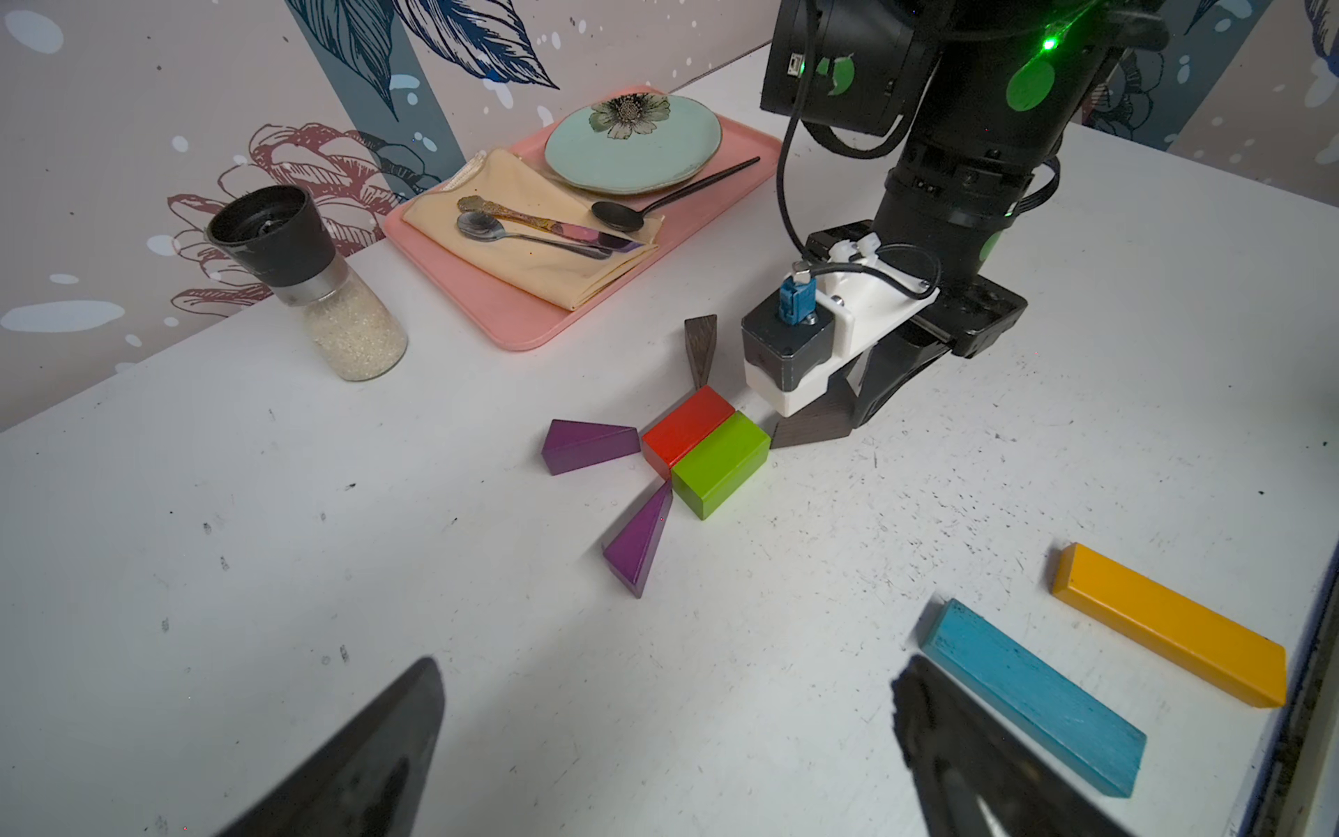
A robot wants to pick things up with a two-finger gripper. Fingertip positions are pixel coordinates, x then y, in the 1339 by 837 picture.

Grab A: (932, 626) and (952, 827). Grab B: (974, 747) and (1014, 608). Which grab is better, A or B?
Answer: B

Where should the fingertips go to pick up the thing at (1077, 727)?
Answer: [[998, 739], [1037, 646]]

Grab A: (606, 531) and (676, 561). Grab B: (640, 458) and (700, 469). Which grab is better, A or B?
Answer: A

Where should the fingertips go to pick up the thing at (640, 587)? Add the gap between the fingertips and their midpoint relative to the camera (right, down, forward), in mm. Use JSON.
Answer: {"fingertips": [[612, 529], [675, 550]], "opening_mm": 42, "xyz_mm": [-14, 76, 292]}

